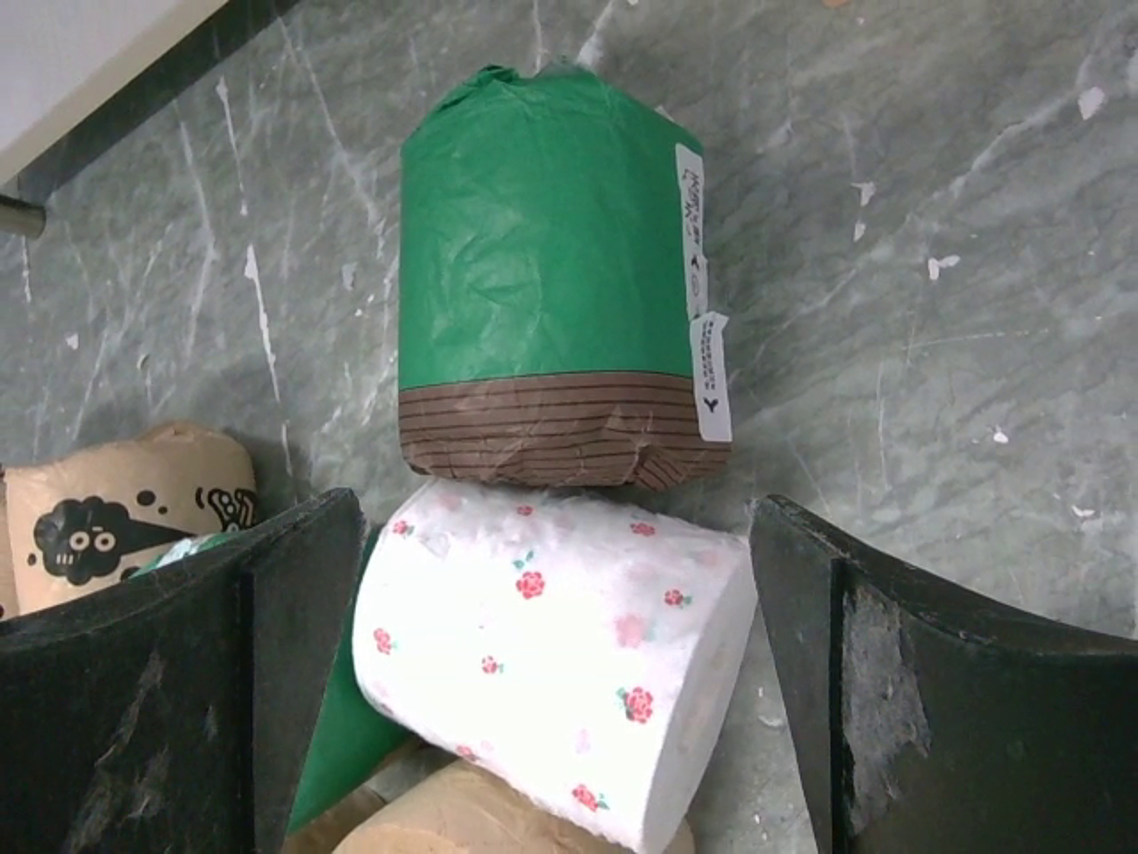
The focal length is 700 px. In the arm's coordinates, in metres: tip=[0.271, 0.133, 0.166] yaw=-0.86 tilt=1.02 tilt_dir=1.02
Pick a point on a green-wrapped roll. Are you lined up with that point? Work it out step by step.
Green-wrapped roll: at (555, 271)
Where the gripper would land, going straight down: (741, 486)
Offset right in the image ≈ -0.033 m
Offset up in the image ≈ 0.068 m
Image right, in the arm's axes = (cos(yaw), sin(yaw)) = (cos(-0.86), sin(-0.86)) = (0.652, -0.758)
Image up, in the arm's axes = (-sin(yaw), cos(yaw)) = (0.758, 0.652)
Move = offset right * image right + offset up * image up = -0.033 * (0.652, -0.758) + 0.068 * (0.758, 0.652) = (0.030, 0.069) m
Target = tip + move = (0.271, 0.133) + (0.030, 0.069) = (0.301, 0.202) m
Length of the move = sqrt(0.030^2 + 0.069^2) = 0.075 m
Lined up (within 0.02 m)? 0.075 >= 0.02, so no
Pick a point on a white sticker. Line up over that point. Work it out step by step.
White sticker: at (708, 369)
Where the gripper would land, going straight down: (741, 486)
Offset right in the image ≈ 0.000 m
Offset up in the image ≈ 0.042 m
Image right, in the arm's axes = (cos(yaw), sin(yaw)) = (cos(-0.86), sin(-0.86)) = (0.652, -0.758)
Image up, in the arm's axes = (-sin(yaw), cos(yaw)) = (0.758, 0.652)
Move = offset right * image right + offset up * image up = 0.000 * (0.652, -0.758) + 0.042 * (0.758, 0.652) = (0.032, 0.027) m
Target = tip + move = (0.271, 0.133) + (0.032, 0.027) = (0.303, 0.160) m
Length of the move = sqrt(0.032^2 + 0.027^2) = 0.042 m
Lined up before the move (within 0.02 m)? 0.042 >= 0.02, so no
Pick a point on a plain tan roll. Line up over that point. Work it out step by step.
Plain tan roll: at (459, 810)
Where the gripper would land, going straight down: (741, 486)
Offset right in the image ≈ -0.071 m
Offset up in the image ≈ -0.105 m
Image right, in the arm's axes = (cos(yaw), sin(yaw)) = (cos(-0.86), sin(-0.86)) = (0.652, -0.758)
Image up, in the arm's axes = (-sin(yaw), cos(yaw)) = (0.758, 0.652)
Move = offset right * image right + offset up * image up = -0.071 * (0.652, -0.758) + (-0.105) * (0.758, 0.652) = (-0.126, -0.015) m
Target = tip + move = (0.271, 0.133) + (-0.126, -0.015) = (0.145, 0.118) m
Length of the move = sqrt((-0.126)^2 + (-0.015)^2) = 0.127 m
Lined up before the move (within 0.02 m)? 0.127 >= 0.02, so no
